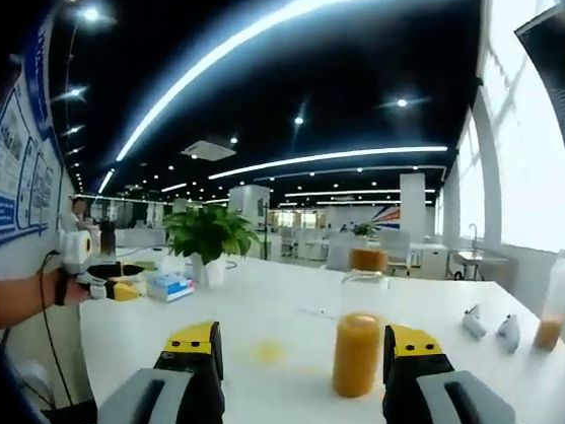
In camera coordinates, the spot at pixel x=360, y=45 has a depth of 1.72 metres.
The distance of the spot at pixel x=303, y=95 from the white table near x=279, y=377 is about 3.20 metres.
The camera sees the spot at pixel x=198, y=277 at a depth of 0.79 metres.
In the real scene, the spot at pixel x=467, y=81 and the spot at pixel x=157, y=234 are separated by 4.16 metres, point to point.
